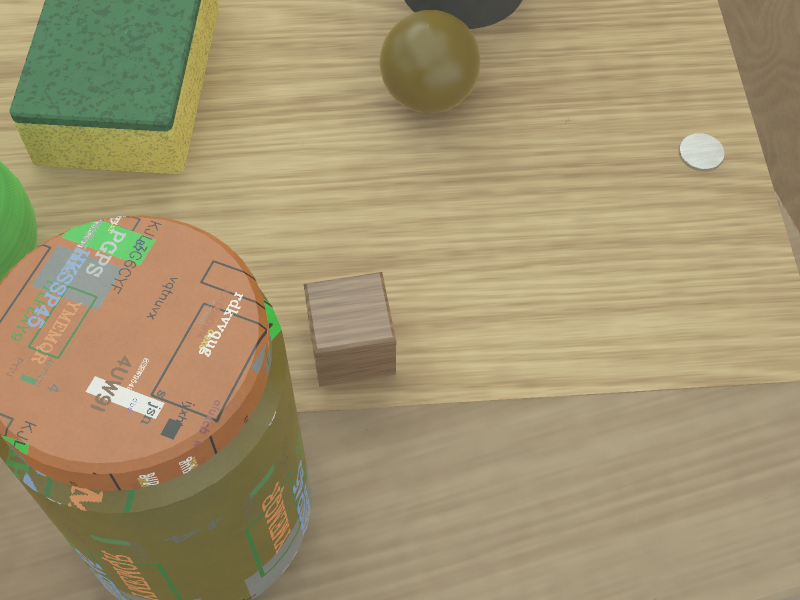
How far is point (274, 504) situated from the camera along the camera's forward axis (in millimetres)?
324

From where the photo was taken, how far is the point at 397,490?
39.4 cm

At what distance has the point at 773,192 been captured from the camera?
46.0 centimetres

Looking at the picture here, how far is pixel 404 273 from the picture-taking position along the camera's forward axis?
0.44m

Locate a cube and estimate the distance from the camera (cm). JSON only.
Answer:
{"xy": [351, 329], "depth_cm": 39.3}

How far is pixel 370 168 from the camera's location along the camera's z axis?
0.47 metres

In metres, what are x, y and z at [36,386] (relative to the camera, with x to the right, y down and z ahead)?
(-0.089, 0.021, 0.270)

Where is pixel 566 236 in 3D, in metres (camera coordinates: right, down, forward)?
(0.068, -0.026, 0.448)

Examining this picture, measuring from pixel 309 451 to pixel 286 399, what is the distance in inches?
4.12

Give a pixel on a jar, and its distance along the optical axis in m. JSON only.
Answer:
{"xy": [153, 409], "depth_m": 0.267}

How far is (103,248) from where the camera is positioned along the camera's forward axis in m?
0.29

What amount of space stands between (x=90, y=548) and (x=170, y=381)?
2.73 inches

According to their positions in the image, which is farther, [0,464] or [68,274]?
[0,464]

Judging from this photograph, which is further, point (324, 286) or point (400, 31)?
point (400, 31)

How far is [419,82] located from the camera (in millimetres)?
450

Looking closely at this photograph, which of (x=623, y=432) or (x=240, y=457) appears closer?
(x=240, y=457)

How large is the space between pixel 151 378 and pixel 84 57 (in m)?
0.22

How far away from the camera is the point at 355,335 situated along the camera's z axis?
0.39 meters
